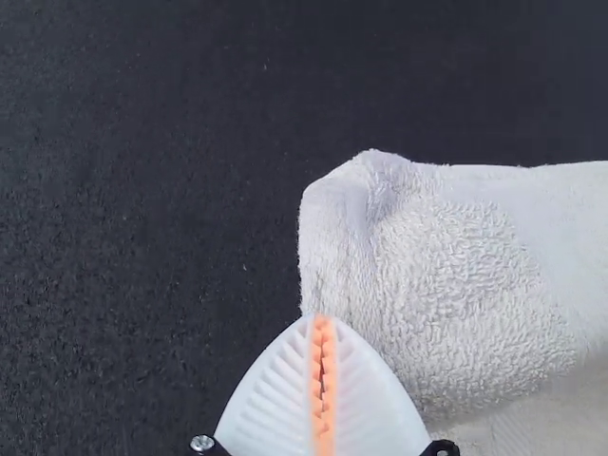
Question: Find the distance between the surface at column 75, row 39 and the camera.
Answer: 0.208 meters

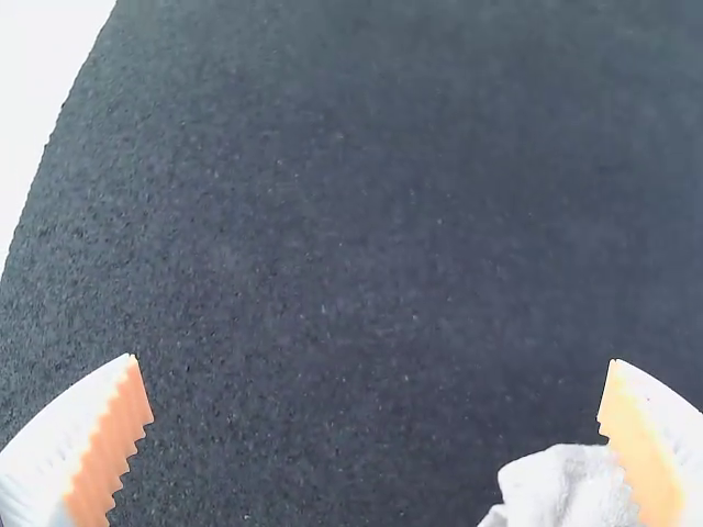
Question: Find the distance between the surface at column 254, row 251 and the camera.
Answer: 0.281 meters

